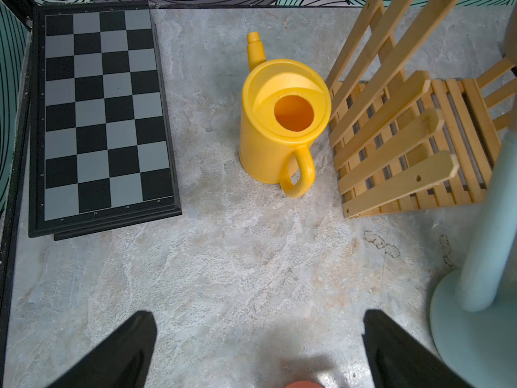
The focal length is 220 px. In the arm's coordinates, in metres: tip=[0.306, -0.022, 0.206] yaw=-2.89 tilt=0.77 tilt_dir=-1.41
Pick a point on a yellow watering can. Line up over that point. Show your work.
Yellow watering can: pixel (287, 100)
Going straight down, the gripper lands at: (245, 286)
Gap right in the image ≈ 0.038 m
Gap up in the image ≈ 0.179 m
Image right, in the arm's axes = (cos(yaw), sin(yaw)) = (cos(-2.89), sin(-2.89)) = (-0.969, -0.249)
Image up, in the arm's axes = (-sin(yaw), cos(yaw)) = (0.249, -0.969)
Move = gap right × image right + gap up × image up = 0.038 × (-0.969, -0.249) + 0.179 × (0.249, -0.969) = (0.008, -0.183) m
Goal = tip + move = (0.306, -0.022) + (0.008, -0.183) = (0.314, -0.205) m
Distance to move = √(0.008² + (-0.183)²) = 0.183 m
Lined up before the move (within 0.02 m)? 0.183 ≥ 0.02, so no
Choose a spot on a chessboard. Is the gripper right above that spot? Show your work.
Chessboard: pixel (101, 154)
Going straight down, the gripper lands at: (245, 286)
Gap right in the image ≈ -0.183 m
Gap up in the image ≈ 0.149 m
Image right, in the arm's axes = (cos(yaw), sin(yaw)) = (cos(-2.89), sin(-2.89)) = (-0.969, -0.249)
Image up, in the arm's axes = (-sin(yaw), cos(yaw)) = (0.249, -0.969)
Move = gap right × image right + gap up × image up = -0.183 × (-0.969, -0.249) + 0.149 × (0.249, -0.969) = (0.214, -0.099) m
Goal = tip + move = (0.306, -0.022) + (0.214, -0.099) = (0.520, -0.121) m
Distance to move = √(0.214² + (-0.099)²) = 0.236 m
Lined up (within 0.02 m)? 0.236 ≥ 0.02, so no
